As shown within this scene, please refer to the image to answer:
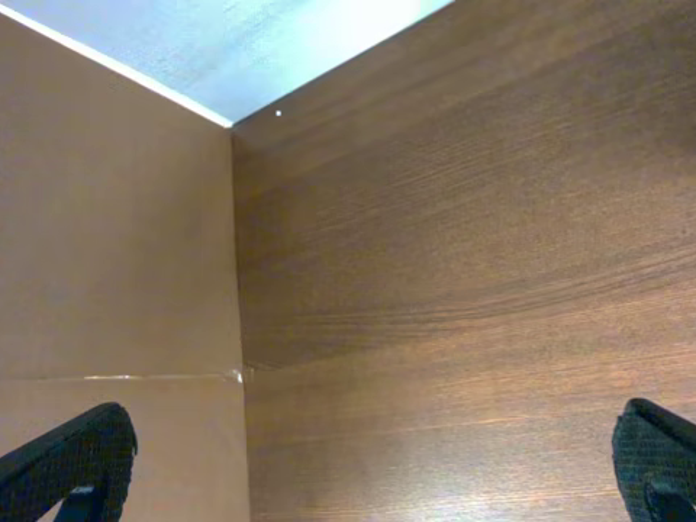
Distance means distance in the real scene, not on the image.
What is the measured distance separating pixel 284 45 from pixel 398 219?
30.0cm

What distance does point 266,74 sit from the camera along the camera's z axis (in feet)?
2.370

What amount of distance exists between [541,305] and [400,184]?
0.237m

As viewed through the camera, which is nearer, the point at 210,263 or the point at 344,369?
the point at 344,369

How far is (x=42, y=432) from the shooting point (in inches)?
19.56

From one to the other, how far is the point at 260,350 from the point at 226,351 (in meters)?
0.049

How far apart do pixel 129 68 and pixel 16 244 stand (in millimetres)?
306

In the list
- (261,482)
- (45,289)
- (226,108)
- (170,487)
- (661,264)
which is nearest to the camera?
(661,264)

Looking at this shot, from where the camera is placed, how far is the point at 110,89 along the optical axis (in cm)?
66.8

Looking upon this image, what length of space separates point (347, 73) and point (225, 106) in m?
0.218

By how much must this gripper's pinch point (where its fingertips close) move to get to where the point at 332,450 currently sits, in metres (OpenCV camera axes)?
(-0.025, 0.204, 0.499)

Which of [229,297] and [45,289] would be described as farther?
[229,297]

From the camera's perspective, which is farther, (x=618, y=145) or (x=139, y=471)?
(x=139, y=471)

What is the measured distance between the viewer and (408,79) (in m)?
0.636

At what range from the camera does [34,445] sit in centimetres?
7.6

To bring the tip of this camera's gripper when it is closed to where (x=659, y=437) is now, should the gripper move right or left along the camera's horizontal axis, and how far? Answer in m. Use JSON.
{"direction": "right", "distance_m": 0.048}

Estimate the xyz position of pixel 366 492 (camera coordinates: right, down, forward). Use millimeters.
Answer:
(22, 274, 556)

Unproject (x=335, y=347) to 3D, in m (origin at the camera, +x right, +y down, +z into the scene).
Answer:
(-0.015, 0.113, 0.621)

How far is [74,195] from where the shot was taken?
58.6cm

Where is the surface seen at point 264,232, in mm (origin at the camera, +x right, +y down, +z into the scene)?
(-127, -44, 739)

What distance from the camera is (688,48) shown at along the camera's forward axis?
44.0cm

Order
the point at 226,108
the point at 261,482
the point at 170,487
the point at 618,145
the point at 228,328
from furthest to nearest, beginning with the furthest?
the point at 226,108, the point at 228,328, the point at 261,482, the point at 170,487, the point at 618,145

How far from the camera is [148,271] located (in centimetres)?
63.7

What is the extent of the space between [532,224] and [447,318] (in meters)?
0.142

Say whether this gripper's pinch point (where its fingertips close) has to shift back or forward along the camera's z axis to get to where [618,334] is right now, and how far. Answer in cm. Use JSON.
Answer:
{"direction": "forward", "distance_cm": 33.5}

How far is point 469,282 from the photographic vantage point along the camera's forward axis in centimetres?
52.9

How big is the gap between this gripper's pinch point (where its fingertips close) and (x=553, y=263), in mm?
438
